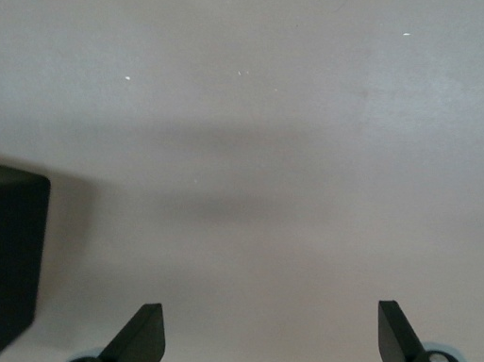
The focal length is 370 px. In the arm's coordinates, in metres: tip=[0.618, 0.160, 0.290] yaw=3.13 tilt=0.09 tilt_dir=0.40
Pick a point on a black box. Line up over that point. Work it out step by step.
Black box: at (20, 192)
Going straight down, the gripper lands at: (304, 188)
Error right in the image ≈ -0.325 m
Error up in the image ≈ 0.004 m
Image right, in the arm's axes = (cos(yaw), sin(yaw)) = (cos(3.13), sin(3.13)) = (-1.000, 0.012)
Image up, in the arm's axes = (-sin(yaw), cos(yaw)) = (-0.012, -1.000)
Move = error right × image right + error up × image up = -0.325 × (-1.000, 0.012) + 0.004 × (-0.012, -1.000) = (0.325, -0.008) m
New position = tip + move = (0.618, 0.160) + (0.325, -0.008) = (0.943, 0.152) m
Length of the move = √(0.325² + (-0.008)²) = 0.325 m
Lined up before moving (within 0.02 m)? 0.325 ≥ 0.02, so no
